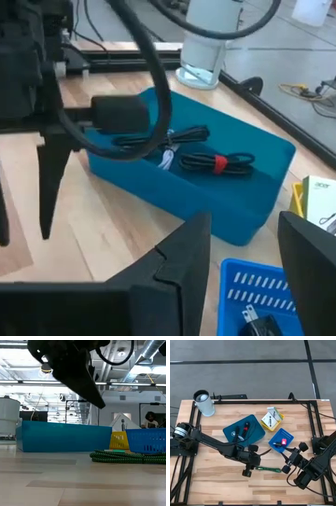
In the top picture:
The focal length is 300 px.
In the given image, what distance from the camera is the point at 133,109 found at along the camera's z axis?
222mm

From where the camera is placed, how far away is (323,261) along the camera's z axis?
0.067 m

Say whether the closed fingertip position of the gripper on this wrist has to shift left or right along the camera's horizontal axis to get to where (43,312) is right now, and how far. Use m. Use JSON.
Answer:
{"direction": "left", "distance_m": 0.043}

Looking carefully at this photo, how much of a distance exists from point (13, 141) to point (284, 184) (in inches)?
15.93

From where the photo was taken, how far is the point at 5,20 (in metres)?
0.200

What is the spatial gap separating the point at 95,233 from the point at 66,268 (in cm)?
4.8

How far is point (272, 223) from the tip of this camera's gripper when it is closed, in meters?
0.321

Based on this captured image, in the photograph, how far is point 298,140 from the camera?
58.9cm

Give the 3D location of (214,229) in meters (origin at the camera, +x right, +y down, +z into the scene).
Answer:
(0.057, 0.074, 0.358)

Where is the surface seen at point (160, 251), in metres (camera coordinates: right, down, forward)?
(-0.002, 0.020, 0.074)

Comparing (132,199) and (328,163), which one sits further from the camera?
(328,163)

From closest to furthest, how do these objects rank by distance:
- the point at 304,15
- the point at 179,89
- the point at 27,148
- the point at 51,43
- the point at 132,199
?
the point at 132,199
the point at 27,148
the point at 51,43
the point at 179,89
the point at 304,15

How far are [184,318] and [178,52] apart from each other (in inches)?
31.58

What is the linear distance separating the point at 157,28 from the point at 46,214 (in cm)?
363.0

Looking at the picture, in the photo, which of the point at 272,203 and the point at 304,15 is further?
the point at 304,15

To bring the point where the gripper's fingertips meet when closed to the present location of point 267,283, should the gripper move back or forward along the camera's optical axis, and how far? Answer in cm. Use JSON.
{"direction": "forward", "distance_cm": 17.0}

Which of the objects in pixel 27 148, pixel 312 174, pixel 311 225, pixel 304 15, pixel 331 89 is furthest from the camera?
pixel 304 15

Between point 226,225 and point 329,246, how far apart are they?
27.8 cm

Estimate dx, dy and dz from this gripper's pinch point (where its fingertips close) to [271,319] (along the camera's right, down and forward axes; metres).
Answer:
(0.068, 0.121, 0.161)

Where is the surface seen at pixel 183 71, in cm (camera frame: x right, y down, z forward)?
(3.9, -22.5, 71.3)

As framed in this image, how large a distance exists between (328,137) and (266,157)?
90.58 inches

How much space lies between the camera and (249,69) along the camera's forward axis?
3224mm

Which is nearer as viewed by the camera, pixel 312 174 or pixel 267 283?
pixel 267 283

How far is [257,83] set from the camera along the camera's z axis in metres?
0.710

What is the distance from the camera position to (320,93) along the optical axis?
9.840ft

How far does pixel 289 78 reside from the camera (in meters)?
3.231

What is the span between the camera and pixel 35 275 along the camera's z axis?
30.7 centimetres
